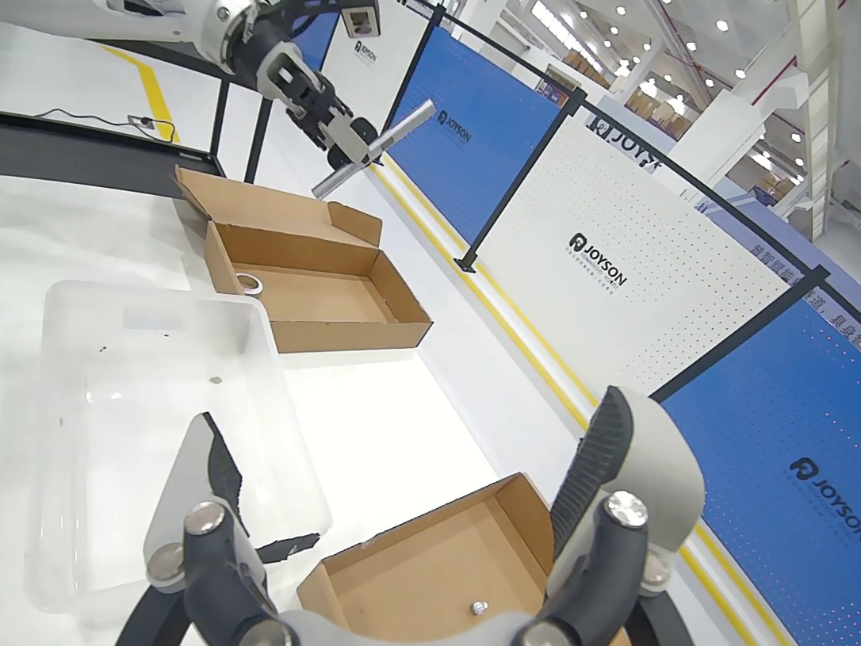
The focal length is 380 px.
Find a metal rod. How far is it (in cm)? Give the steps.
Pixel: (575, 101)
Endpoints: (462, 269), (579, 88)
Apparent span = √((579 - 462)² + (269 - 88)²) = 216 px
Actual span ≈ 114.4 cm
Distance = focal length × actual span / apparent span = 380 × 114.4 / 216 = 201.3 cm
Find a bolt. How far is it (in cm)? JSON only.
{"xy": [204, 517], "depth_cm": 8.1}
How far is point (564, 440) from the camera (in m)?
1.837
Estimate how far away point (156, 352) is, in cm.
44.0
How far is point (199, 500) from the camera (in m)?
0.087
